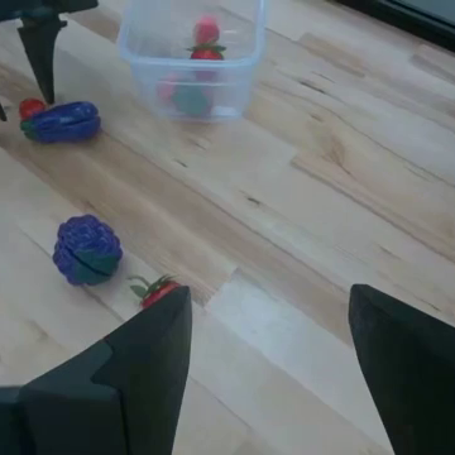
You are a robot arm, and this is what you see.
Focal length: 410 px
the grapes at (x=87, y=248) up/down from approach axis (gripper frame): 2.4 inches down
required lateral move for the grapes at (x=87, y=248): Left
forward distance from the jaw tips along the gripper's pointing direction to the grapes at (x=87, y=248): 6.9 inches
